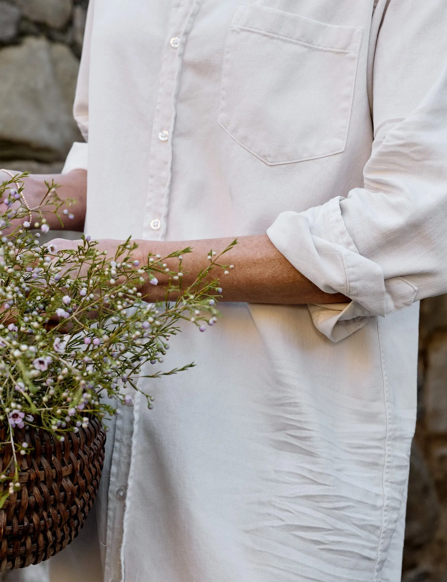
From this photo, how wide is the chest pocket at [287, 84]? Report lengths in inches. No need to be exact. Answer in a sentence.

The span of the chest pocket at [287, 84] from edge to edge is 5 inches.

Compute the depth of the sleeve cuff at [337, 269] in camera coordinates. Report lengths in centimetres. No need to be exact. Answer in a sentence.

The distance from the camera to the sleeve cuff at [337, 269] is 79 centimetres.

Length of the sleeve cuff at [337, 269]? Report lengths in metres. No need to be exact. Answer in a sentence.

The longest side of the sleeve cuff at [337, 269] is approximately 0.13 metres.

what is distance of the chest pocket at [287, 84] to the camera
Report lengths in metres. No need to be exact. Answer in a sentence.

In this image, the depth of the chest pocket at [287, 84] is roughly 0.87 metres.

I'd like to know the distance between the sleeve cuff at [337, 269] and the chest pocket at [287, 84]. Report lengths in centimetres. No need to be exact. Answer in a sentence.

The direct distance between the sleeve cuff at [337, 269] and the chest pocket at [287, 84] works out to 21 centimetres.

